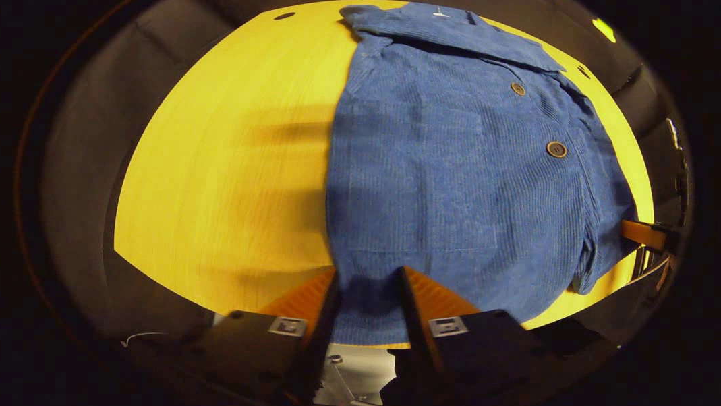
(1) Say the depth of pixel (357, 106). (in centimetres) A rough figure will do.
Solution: 18
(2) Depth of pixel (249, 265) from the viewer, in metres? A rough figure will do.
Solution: 0.15
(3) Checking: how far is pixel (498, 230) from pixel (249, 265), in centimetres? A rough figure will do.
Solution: 20
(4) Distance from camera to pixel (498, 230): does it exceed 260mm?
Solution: no
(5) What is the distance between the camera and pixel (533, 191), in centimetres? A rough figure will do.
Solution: 14
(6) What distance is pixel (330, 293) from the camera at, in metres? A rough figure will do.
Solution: 0.12
